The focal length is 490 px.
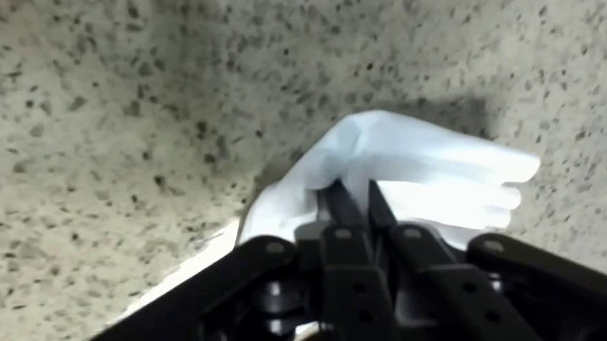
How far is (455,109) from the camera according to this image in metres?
0.183

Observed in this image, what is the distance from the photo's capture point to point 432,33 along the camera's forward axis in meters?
0.170

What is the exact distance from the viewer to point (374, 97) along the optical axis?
0.169 metres

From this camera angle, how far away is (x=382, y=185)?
0.553 feet

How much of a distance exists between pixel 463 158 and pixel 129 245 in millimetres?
116

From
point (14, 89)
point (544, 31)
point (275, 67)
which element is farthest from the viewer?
point (544, 31)

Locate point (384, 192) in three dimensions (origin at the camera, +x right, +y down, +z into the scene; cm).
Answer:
(2.7, 0.7, 16.9)

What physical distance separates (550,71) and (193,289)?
161 mm

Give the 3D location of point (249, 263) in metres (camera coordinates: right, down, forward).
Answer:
(-0.013, 0.022, 0.115)

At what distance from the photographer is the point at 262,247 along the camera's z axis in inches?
4.72

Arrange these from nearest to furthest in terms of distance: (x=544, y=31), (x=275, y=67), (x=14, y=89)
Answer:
(x=14, y=89) < (x=275, y=67) < (x=544, y=31)

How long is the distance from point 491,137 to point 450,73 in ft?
0.108

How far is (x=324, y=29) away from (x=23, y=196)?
4.08 inches

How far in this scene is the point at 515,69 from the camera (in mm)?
188

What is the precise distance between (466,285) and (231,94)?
0.087m

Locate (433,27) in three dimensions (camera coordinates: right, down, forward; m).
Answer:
(0.044, -0.049, 0.170)

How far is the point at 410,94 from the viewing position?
174 mm

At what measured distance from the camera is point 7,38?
0.123 meters

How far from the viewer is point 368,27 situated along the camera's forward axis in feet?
0.528

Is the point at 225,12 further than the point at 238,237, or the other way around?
the point at 238,237

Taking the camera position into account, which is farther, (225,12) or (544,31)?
(544,31)

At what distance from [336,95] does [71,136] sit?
8.4 centimetres
